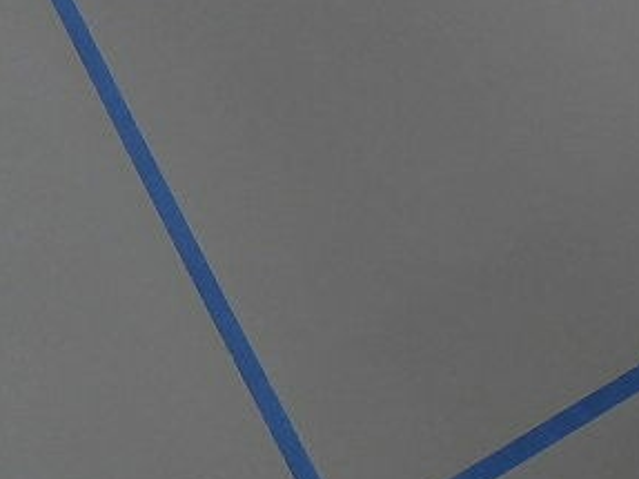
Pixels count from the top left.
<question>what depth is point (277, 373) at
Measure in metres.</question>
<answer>Close to 0.483 m.</answer>
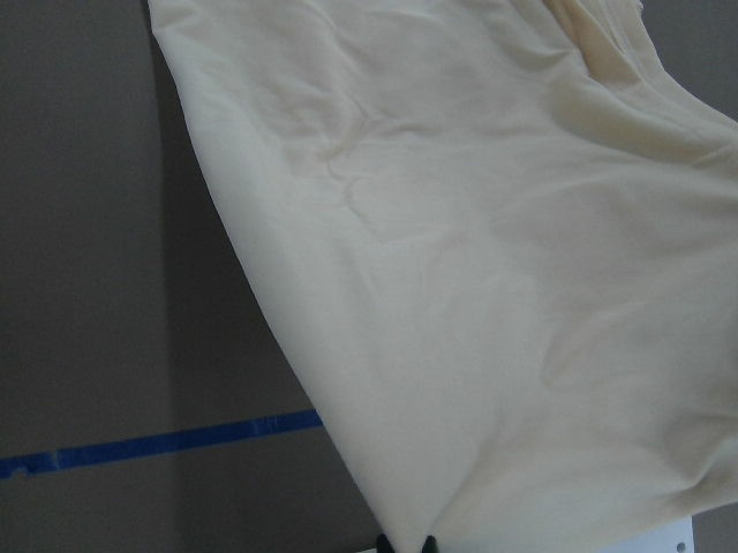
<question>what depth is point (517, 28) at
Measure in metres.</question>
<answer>Close to 0.332 m.</answer>
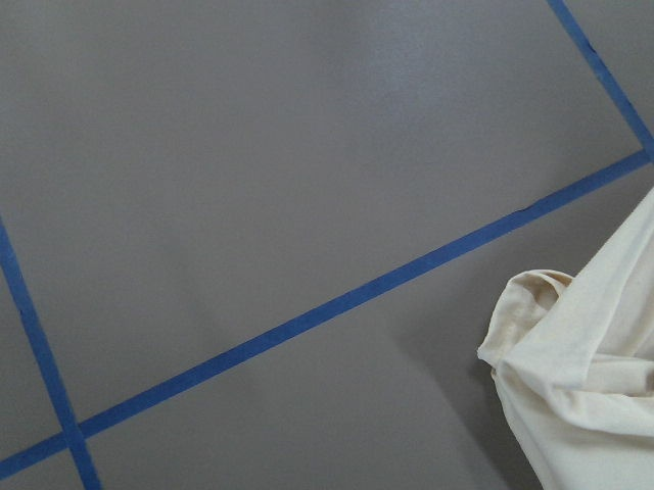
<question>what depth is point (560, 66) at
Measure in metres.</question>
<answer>Close to 0.316 m.</answer>
